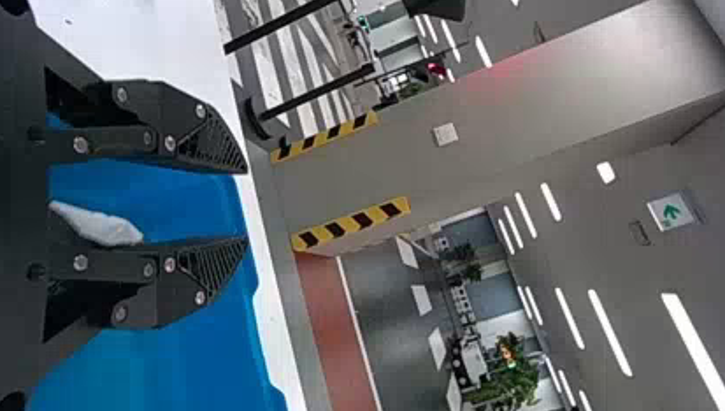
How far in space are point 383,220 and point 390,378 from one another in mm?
1981

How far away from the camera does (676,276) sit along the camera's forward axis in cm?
332.9

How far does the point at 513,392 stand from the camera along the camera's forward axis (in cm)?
814.7

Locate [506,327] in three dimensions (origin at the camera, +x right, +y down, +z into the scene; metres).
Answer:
(4.004, 3.400, 10.550)

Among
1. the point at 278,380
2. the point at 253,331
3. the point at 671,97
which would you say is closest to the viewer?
the point at 253,331

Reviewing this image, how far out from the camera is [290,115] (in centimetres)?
350.7

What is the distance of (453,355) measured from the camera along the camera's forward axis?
8.898 meters

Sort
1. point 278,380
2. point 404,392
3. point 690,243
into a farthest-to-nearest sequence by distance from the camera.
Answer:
point 404,392 → point 690,243 → point 278,380

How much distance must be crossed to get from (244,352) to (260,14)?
13.129ft

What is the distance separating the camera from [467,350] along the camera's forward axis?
8764mm

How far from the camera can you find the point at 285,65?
3.898m

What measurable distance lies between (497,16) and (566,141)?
4.003m

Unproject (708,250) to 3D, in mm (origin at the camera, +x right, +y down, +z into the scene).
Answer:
(2570, 333, 2781)

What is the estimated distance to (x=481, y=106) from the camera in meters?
2.331

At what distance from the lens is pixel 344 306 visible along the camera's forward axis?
3.113m

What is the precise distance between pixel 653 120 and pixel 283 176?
2.264 m

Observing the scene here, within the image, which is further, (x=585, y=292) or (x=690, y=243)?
(x=585, y=292)

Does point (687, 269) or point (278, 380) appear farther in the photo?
point (687, 269)

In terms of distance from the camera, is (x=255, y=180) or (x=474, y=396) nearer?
(x=255, y=180)

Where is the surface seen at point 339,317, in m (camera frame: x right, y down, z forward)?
(-0.173, 0.848, 2.909)

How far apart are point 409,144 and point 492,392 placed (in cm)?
750.0

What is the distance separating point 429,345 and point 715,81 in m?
5.335

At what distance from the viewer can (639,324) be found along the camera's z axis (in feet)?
14.880
